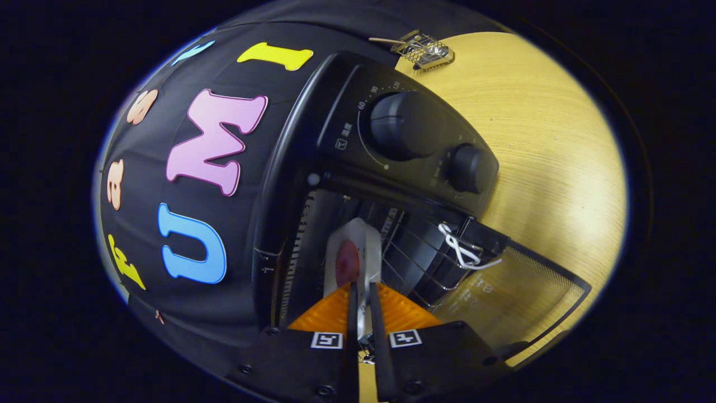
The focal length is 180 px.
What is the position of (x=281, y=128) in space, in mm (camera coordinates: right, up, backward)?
(-251, 283, -472)

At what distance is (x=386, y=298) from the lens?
0.108 metres

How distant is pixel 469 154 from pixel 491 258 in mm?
96

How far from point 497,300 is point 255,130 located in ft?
2.236

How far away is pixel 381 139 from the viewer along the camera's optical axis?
0.234 feet

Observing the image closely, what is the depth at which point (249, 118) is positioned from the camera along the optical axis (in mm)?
421

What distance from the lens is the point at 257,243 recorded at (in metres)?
0.071

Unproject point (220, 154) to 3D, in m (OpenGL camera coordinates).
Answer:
(-0.438, 0.192, -0.412)

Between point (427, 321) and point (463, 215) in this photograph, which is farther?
point (463, 215)

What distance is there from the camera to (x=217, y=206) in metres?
0.442

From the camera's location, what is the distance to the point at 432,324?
2.87 inches

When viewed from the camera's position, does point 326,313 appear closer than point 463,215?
Yes

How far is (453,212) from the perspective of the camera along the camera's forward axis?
0.408ft

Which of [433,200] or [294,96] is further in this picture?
[294,96]

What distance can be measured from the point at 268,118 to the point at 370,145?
558mm

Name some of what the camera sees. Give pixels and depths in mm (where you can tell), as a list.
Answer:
- toaster oven [335, 139]: 67 mm
- pale wooden counter [547, 157]
- large knob [404, 124]: 65 mm
- wire rack [414, 247]
- white cord [461, 253]
- small wire-mesh basket [425, 51]

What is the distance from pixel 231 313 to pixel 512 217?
2.998ft

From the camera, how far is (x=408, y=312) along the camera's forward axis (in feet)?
0.287
